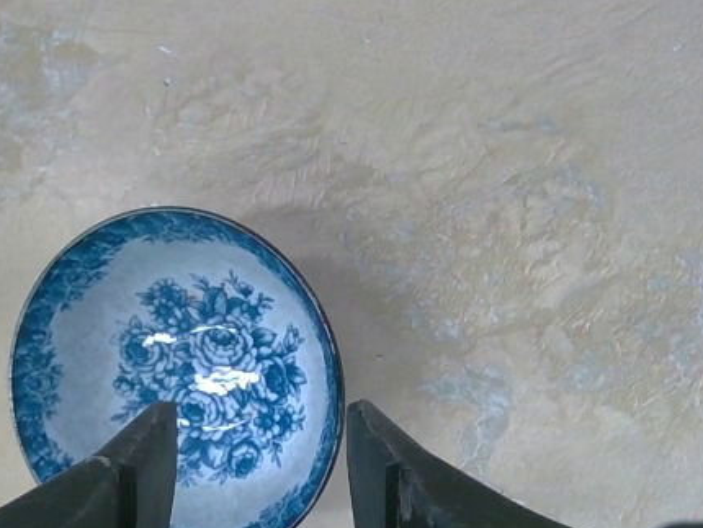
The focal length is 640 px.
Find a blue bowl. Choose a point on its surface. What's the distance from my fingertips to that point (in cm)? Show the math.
Where the fingertips would meet: at (260, 415), depth ≈ 15.0 cm
Blue bowl: at (174, 355), depth ≈ 25.4 cm
Ahead = object depth - fingertip depth = 25.4 - 15.0 = 10.4 cm
Right of the fingertips ≈ -3.5 cm
Down from the fingertips ≈ -1.3 cm
Total distance = √(ahead² + right² + down²) = √(10.4² + (-3.5)² + (-1.3)²) = 11.0 cm
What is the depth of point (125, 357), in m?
0.253
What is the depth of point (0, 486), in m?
0.296
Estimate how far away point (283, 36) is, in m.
0.245
